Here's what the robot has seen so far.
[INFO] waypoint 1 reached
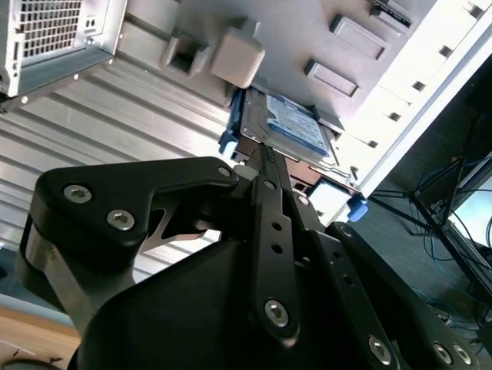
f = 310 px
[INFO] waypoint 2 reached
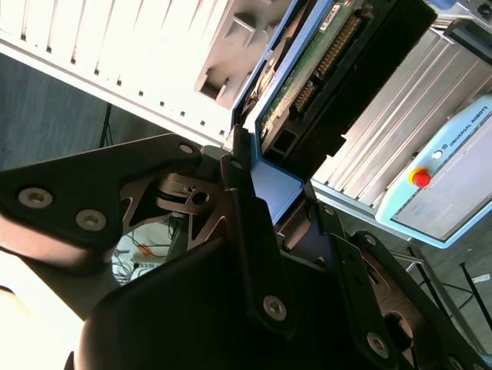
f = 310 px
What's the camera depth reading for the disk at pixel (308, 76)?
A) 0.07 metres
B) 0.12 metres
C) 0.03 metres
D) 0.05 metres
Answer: B)
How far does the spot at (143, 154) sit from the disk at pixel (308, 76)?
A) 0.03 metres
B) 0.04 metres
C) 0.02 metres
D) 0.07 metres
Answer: D)
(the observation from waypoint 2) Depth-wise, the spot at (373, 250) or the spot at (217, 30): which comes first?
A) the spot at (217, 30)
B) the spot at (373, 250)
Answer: B)
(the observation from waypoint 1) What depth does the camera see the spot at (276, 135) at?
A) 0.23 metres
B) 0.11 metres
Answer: A)
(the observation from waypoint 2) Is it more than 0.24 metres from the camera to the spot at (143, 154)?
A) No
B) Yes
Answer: A)
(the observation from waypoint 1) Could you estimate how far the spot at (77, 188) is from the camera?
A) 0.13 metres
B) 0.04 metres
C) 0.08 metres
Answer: C)
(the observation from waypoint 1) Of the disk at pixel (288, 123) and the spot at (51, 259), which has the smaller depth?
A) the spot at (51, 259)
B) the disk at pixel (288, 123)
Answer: A)
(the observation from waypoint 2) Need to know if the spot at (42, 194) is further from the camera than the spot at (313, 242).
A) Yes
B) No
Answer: B)
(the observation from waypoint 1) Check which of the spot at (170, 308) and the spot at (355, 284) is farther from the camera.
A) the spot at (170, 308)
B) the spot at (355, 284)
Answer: B)
